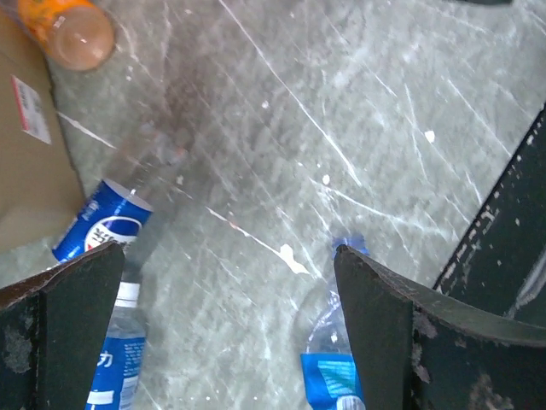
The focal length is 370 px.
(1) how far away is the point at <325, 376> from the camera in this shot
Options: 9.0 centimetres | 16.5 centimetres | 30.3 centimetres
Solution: 30.3 centimetres
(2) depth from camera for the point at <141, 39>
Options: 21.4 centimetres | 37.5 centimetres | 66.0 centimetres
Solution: 37.5 centimetres
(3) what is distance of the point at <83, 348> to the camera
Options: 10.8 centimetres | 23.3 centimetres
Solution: 10.8 centimetres
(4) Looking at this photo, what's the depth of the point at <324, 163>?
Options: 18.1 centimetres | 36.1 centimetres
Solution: 36.1 centimetres
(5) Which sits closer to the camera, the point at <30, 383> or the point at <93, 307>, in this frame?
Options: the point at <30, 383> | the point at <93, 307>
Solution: the point at <30, 383>
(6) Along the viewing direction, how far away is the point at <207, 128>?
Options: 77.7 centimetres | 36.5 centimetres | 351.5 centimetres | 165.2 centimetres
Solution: 36.5 centimetres
